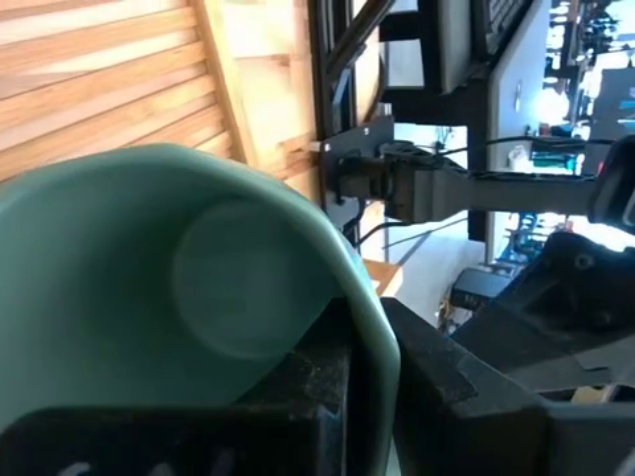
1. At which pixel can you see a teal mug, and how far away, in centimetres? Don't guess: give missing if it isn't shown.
<134, 304>, 13.6 cm
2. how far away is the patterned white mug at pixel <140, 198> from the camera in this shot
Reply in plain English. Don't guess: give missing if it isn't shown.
missing
